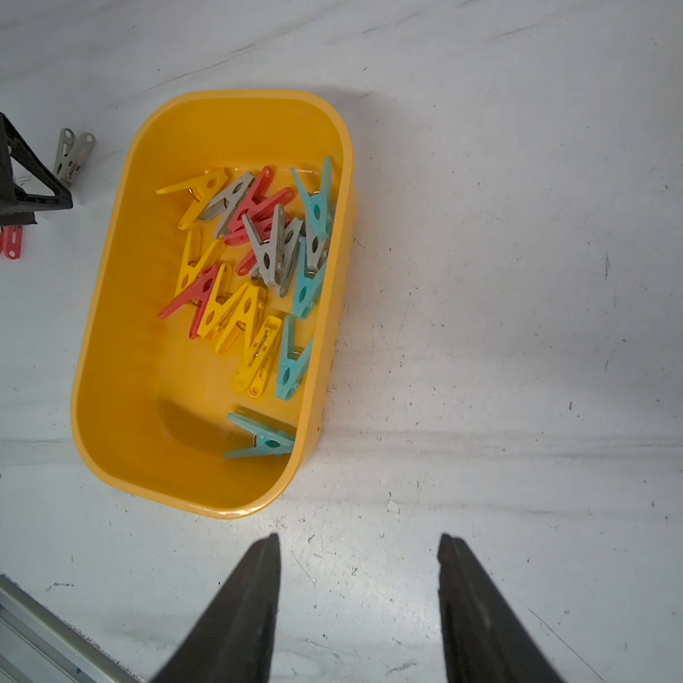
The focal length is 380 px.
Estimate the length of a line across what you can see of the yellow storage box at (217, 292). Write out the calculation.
Actual span ≈ 24.7 cm
Endpoints: (179, 509), (253, 90)
Span in the image = √((253 - 179)² + (509 - 90)²) = 425 px
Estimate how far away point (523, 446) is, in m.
0.243
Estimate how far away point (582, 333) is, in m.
0.245
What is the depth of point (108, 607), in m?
0.294
